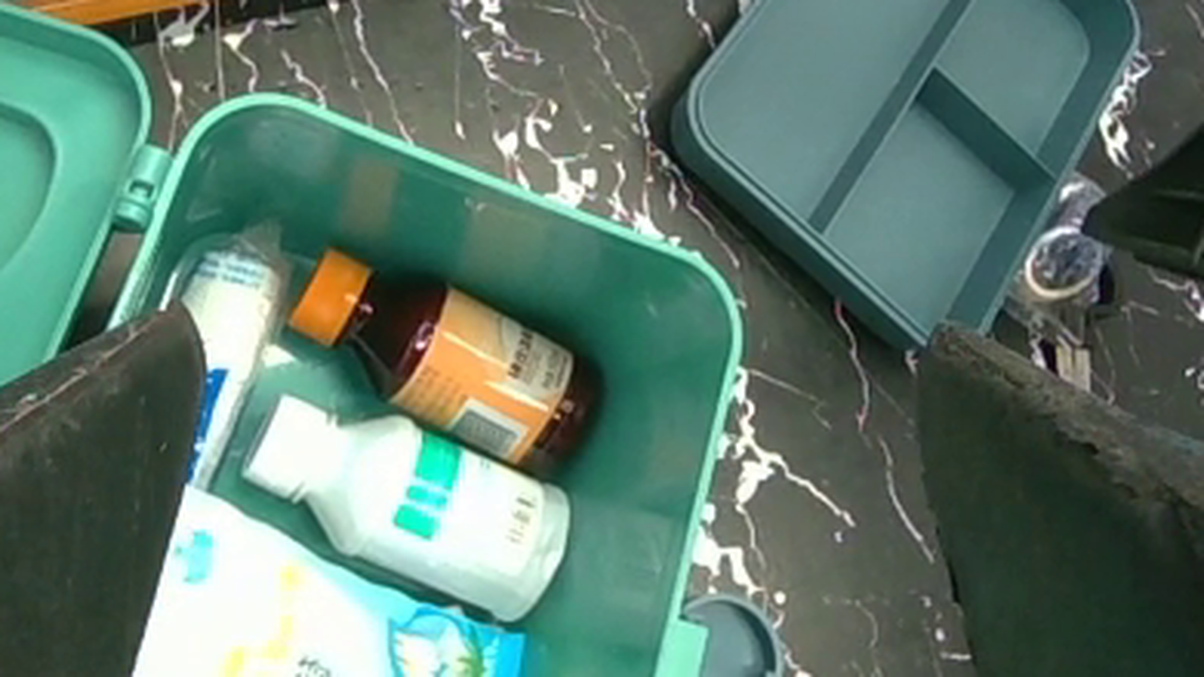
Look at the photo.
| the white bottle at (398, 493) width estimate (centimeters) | 4.2 |
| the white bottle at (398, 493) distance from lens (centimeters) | 36.4 |
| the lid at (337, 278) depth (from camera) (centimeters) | 38.4 |
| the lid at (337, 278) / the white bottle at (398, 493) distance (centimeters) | 7.0 |
